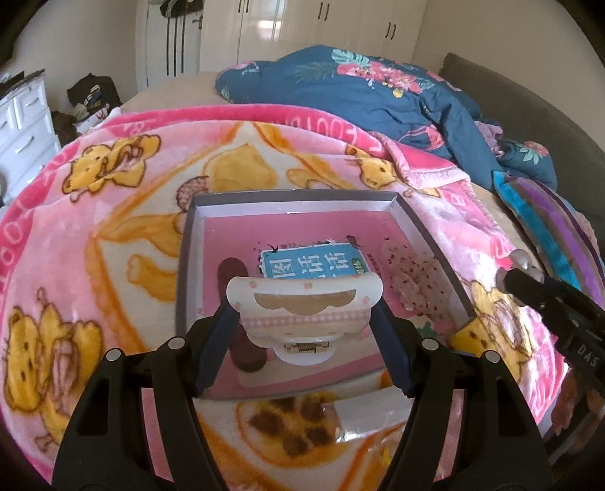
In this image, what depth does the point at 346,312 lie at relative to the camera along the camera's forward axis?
0.345 feet

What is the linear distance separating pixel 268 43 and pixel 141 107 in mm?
1881

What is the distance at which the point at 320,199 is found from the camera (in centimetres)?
31.8

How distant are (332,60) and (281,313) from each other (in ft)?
2.08

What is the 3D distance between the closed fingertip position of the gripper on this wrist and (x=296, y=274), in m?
0.12

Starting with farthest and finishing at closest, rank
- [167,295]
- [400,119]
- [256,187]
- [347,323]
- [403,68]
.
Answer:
[403,68], [400,119], [256,187], [167,295], [347,323]

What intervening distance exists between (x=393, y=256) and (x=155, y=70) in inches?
135.54

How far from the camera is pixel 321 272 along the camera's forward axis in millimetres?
258

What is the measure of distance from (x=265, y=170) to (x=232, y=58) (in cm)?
231.6

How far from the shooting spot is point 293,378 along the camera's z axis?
0.18 meters

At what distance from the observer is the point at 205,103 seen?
64.9 cm

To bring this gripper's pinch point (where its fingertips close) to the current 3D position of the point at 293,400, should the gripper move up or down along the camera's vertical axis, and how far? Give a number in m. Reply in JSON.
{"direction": "down", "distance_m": 0.102}

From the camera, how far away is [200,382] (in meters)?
0.06

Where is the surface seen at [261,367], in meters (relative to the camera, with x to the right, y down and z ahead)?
(-0.036, 0.111, 0.180)

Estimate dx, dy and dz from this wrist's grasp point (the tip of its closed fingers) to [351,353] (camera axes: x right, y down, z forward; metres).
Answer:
(0.047, 0.074, 0.071)

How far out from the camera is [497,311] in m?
0.25

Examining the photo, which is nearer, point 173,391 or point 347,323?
point 173,391

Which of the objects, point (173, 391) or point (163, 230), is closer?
point (173, 391)

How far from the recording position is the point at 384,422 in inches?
5.57

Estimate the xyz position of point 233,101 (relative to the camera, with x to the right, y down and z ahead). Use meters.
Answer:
(-0.216, -0.439, 0.618)

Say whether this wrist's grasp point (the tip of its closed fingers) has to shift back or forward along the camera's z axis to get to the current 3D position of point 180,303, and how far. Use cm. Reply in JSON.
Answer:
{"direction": "forward", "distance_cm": 4.4}

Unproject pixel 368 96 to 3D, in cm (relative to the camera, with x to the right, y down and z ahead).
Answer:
(15.2, -33.1, 44.5)

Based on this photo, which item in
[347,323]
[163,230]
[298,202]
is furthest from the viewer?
[298,202]

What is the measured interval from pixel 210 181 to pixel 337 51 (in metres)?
0.52

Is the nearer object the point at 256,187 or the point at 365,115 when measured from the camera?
the point at 256,187

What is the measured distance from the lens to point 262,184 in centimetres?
35.0

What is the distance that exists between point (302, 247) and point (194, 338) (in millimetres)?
209
